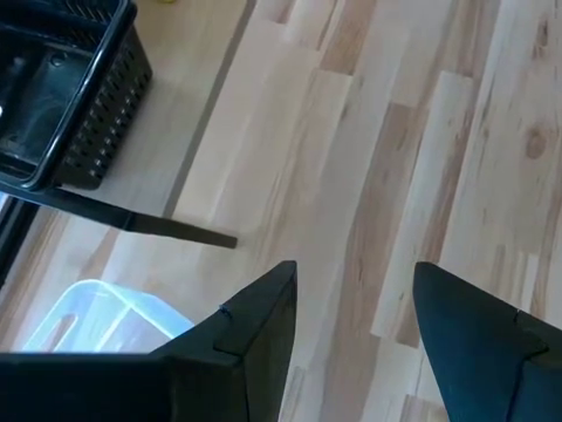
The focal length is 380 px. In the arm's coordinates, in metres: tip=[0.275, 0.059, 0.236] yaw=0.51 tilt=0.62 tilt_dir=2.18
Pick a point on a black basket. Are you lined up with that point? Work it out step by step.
Black basket: pixel (50, 68)
Spot straight below the gripper: (359, 306)
Gap right in the picture ≈ -0.216 m
Gap up in the picture ≈ 0.161 m
Picture right, in the arm's axes = (cos(yaw), sin(yaw)) = (cos(0.51), sin(0.51)) = (0.873, 0.488)
Picture up, in the arm's axes = (-sin(yaw), cos(yaw)) = (-0.488, 0.873)
Move = gap right × picture right + gap up × picture up = -0.216 × (0.873, 0.488) + 0.161 × (-0.488, 0.873) = (-0.267, 0.035) m
New position = tip + move = (0.275, 0.059) + (-0.267, 0.035) = (0.008, 0.094) m
Length of the move = √((-0.267)² + 0.035²) = 0.269 m
Lined up (within 0.02 m)? 0.269 ≥ 0.02, so no
